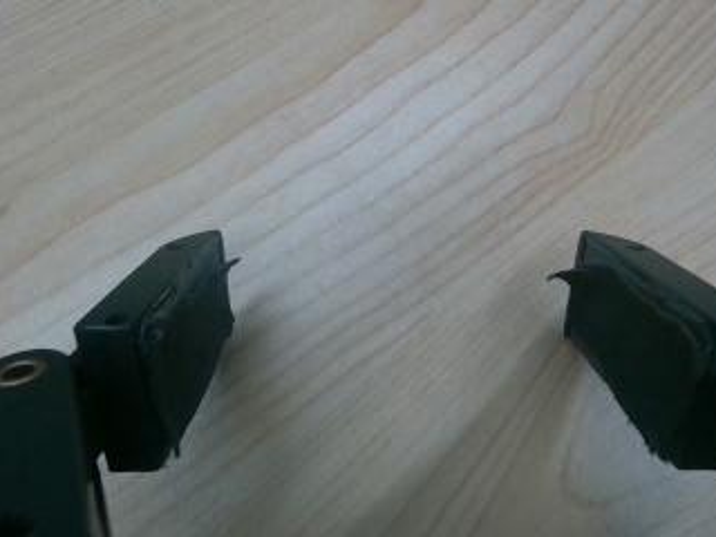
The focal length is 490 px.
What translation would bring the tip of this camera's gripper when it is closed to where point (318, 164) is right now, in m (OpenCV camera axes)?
(-0.021, -0.028, 0.012)

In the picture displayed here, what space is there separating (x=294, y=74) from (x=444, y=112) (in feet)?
0.141

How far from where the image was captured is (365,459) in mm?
97

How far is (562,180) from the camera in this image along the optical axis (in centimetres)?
12.1

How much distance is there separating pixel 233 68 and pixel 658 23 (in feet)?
0.407

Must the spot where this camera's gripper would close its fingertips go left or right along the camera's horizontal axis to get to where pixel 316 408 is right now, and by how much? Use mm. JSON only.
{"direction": "left", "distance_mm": 20}

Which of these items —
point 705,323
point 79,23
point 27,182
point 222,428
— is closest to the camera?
point 705,323

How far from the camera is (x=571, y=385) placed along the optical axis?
4.01 inches

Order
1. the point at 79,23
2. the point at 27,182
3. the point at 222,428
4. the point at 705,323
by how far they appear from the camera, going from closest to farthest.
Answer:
1. the point at 705,323
2. the point at 222,428
3. the point at 27,182
4. the point at 79,23

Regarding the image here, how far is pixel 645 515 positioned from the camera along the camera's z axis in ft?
0.302

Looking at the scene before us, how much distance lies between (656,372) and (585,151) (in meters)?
0.072

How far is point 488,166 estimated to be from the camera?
0.123m

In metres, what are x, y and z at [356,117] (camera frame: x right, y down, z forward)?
(0.000, -0.040, 0.129)

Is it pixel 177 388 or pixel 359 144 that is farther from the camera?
pixel 359 144

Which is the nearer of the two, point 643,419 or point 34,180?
point 643,419

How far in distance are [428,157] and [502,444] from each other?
70mm

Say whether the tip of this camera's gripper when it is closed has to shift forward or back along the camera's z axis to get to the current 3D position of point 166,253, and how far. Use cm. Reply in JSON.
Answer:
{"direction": "back", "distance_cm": 2.7}

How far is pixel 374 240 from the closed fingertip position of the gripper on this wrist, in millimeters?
12

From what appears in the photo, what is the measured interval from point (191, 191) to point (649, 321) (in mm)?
102

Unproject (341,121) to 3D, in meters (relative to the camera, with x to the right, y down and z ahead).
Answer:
(-0.004, -0.039, 0.129)

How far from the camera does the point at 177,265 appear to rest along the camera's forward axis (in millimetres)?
80

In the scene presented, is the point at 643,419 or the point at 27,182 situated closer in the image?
the point at 643,419

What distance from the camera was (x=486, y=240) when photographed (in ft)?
0.376

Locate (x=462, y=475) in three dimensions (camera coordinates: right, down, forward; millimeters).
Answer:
(21, 41, 96)

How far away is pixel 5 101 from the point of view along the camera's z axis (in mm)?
133

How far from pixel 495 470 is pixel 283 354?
0.050 m

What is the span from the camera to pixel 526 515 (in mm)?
93
